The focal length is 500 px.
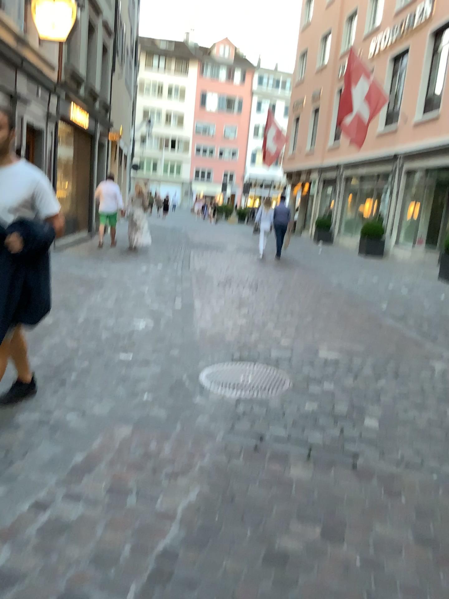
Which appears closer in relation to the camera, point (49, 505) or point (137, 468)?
point (49, 505)

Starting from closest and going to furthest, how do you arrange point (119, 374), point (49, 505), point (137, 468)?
point (49, 505) → point (137, 468) → point (119, 374)

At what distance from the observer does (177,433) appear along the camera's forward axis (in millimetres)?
2820

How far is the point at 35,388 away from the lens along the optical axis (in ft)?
10.2

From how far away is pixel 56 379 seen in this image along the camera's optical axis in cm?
329

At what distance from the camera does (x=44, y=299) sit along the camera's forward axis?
8.84 ft

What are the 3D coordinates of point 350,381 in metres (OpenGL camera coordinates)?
(0.91, -0.64, -3.57)

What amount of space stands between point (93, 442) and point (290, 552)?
120 centimetres

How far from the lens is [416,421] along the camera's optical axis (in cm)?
300

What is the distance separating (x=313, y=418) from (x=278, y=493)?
72 cm

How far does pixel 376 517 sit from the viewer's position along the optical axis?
2221 millimetres

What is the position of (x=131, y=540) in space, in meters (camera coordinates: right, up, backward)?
(-0.36, -0.95, -1.91)

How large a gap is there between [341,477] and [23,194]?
2.17 m

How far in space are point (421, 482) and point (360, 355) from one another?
1832 mm

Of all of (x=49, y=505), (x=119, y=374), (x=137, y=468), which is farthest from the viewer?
(x=119, y=374)

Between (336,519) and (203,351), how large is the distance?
2.12m

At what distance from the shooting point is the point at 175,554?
1.91 m

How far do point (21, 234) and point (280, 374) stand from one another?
6.57ft

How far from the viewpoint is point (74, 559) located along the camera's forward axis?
1827 mm

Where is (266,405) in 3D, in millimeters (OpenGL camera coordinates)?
(271, -706, -3135)

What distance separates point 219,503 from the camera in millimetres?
2217
